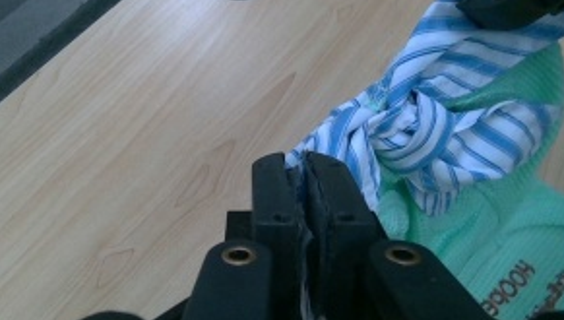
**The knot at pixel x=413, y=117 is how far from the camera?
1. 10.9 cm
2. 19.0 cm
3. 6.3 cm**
1. 10.9 cm

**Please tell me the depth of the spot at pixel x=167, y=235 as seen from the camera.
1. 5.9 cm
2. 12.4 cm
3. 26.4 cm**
3. 26.4 cm

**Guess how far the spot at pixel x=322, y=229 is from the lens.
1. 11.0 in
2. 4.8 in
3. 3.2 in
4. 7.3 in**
3. 3.2 in

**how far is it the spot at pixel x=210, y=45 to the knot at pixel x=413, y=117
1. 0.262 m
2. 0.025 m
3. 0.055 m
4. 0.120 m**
1. 0.262 m

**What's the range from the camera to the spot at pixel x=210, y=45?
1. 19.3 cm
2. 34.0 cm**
2. 34.0 cm

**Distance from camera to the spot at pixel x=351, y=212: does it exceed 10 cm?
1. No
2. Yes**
1. No

